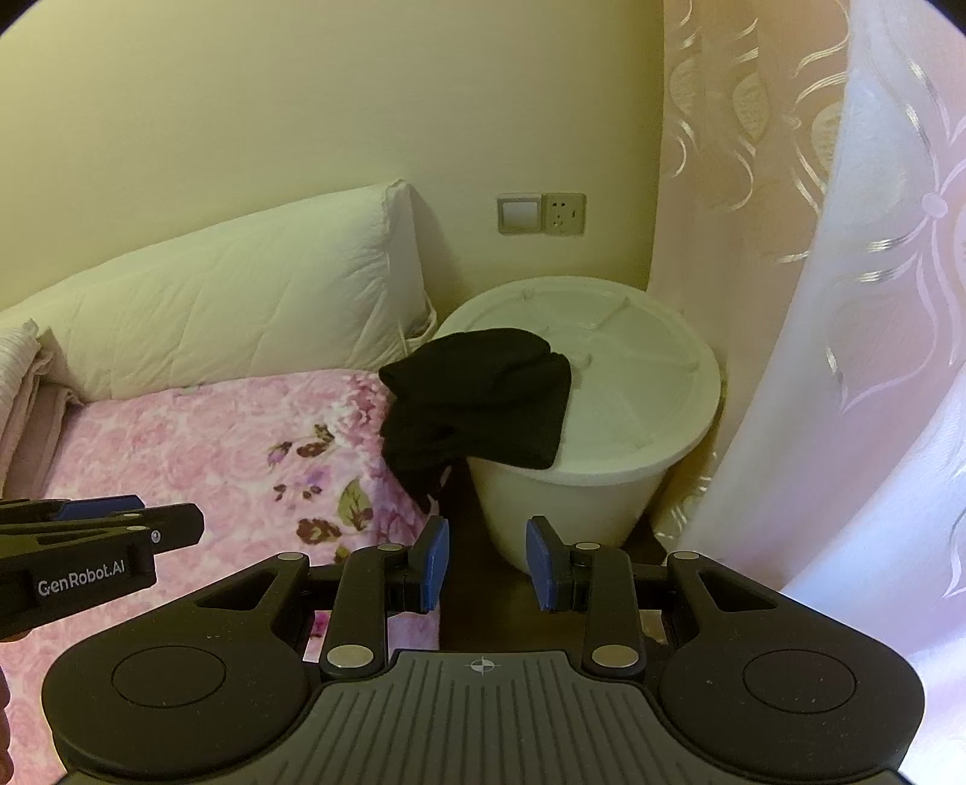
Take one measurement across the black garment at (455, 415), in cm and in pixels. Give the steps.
Physical span ≈ 29.1 cm
Edge pixels: (384, 440), (570, 376)
Apparent span = √((570 - 384)² + (440 - 376)²) = 197 px
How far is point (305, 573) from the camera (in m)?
0.09
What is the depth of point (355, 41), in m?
0.57
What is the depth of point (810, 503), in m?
0.40
